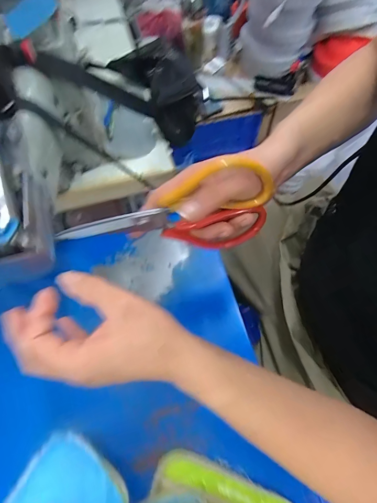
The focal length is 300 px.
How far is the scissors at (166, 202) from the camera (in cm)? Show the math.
Edges: (60, 241), (238, 157)
Physical size across the line of sight: about 19.1 cm
Size in pixels = sqrt((238 - 60)^2 + (241 - 157)^2) = 197 px
Distance = focal length * physical size / size in pixels = 300 * 19.1 / 197 = 29.1 cm
